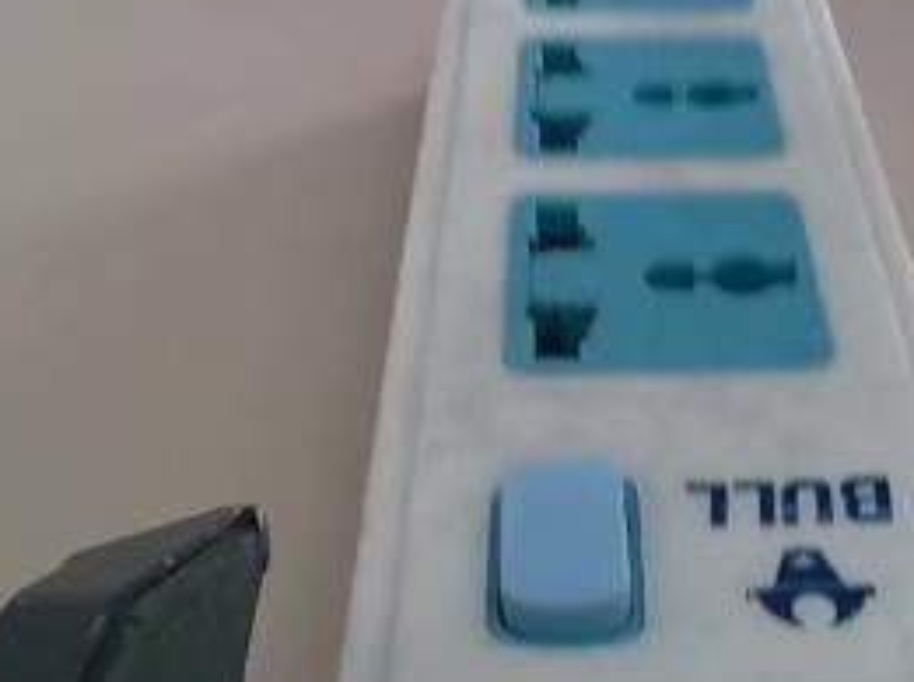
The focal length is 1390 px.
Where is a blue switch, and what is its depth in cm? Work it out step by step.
Pixel: (562, 526)
Edge pixels: (492, 552), (639, 552)
Apparent size = 639 - 492 = 147 px
True size ~ 1.2 cm
Depth = focal length * true size / apparent size = 1390 * 1.2 / 147 = 11.3 cm
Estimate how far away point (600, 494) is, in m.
0.120
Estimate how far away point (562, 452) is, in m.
0.126
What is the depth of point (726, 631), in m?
0.112
